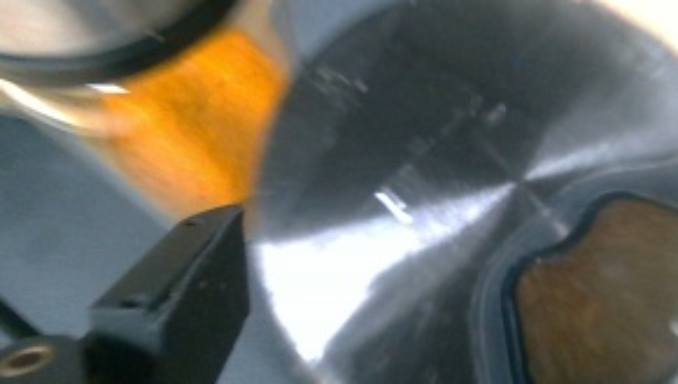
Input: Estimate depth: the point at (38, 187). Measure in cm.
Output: Maybe 17.5 cm.
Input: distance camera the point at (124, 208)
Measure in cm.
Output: 17.2 cm from the camera.
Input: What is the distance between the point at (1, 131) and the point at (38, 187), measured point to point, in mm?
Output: Around 26 mm.
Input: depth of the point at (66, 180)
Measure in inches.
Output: Around 6.9 in.
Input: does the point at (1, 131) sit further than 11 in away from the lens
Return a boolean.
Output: false
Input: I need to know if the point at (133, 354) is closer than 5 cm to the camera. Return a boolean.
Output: false
